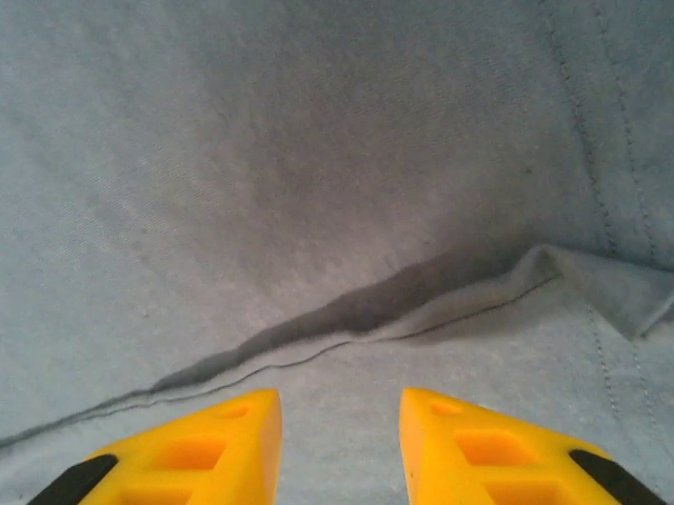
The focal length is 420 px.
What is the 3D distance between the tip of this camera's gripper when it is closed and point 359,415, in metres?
0.046

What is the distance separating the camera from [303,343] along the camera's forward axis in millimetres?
122

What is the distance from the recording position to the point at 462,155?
8.3cm

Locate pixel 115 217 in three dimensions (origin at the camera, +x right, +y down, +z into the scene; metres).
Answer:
(-0.061, -0.010, 0.116)

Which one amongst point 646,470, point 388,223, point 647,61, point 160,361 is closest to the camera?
point 647,61

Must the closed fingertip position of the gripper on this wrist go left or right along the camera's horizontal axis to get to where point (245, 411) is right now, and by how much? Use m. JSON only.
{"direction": "left", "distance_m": 0.018}

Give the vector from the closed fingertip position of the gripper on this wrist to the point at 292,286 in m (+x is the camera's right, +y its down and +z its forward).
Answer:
(-0.012, -0.026, 0.020)

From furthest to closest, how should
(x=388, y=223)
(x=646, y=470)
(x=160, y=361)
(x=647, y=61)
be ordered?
(x=160, y=361) → (x=646, y=470) → (x=388, y=223) → (x=647, y=61)

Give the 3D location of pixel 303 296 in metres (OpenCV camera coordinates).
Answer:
(-0.008, 0.012, 0.114)

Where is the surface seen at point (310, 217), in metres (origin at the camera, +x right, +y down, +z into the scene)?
(-0.005, -0.009, 0.100)

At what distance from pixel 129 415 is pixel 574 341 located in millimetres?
164

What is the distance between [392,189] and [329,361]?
59 mm

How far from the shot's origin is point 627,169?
0.077 metres

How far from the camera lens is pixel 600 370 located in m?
0.102

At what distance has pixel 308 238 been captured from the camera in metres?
0.103

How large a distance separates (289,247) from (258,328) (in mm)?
33

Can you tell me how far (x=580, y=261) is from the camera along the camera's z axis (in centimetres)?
8.2

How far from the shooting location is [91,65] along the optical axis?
93 millimetres

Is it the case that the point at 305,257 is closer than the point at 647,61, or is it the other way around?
the point at 647,61

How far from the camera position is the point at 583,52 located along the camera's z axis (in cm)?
6.9

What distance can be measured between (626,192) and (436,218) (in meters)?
0.036

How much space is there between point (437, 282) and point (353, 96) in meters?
0.048

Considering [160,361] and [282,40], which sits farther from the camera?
[160,361]

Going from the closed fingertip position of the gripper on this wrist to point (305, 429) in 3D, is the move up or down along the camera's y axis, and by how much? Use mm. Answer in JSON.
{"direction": "down", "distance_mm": 27}

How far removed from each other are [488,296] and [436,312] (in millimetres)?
13

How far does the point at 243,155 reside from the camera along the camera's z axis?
0.096 meters

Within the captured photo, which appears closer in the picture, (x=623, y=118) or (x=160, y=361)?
(x=623, y=118)
